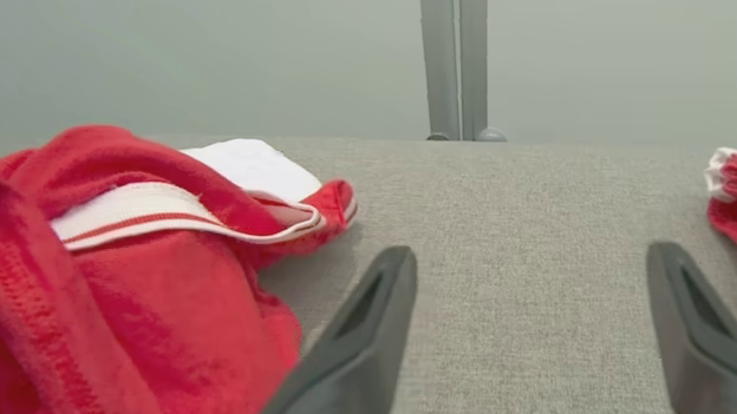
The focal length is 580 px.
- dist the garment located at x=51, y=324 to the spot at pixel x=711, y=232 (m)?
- about 0.29 m
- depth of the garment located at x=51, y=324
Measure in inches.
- about 7 in
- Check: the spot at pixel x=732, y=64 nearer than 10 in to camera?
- no
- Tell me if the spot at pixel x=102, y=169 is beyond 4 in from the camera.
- yes
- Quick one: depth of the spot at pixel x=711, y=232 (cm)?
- about 29 cm
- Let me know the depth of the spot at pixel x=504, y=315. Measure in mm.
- about 256 mm
